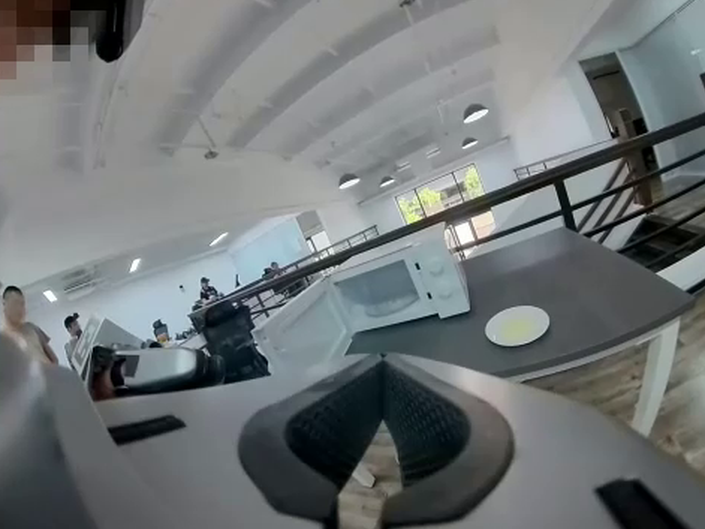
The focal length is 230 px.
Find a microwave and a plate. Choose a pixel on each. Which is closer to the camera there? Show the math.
Microwave: at (412, 277), depth ≈ 71.1 cm
Plate: at (518, 325), depth ≈ 49.2 cm
Compare the depths: 49.2 < 71.1
Closer: plate
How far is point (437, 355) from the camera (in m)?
0.539
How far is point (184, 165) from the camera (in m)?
3.178
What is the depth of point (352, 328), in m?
0.828
